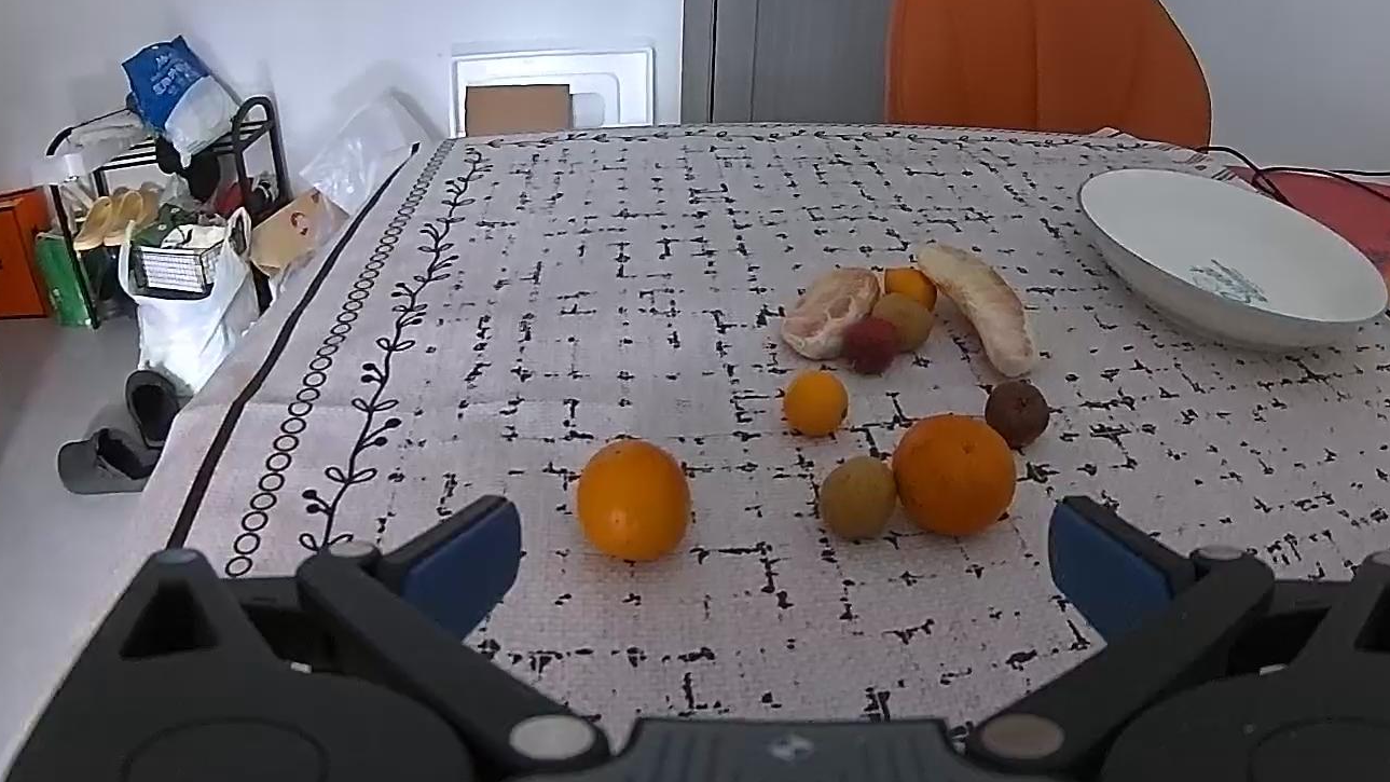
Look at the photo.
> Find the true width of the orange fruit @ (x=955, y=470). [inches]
Approximately 1.6 inches
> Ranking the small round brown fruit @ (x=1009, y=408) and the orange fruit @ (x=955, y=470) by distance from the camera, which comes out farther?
The small round brown fruit
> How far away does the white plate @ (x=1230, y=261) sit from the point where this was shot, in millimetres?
Approximately 467 millimetres
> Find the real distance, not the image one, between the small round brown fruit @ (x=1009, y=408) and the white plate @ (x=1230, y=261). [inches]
Approximately 10.6 inches
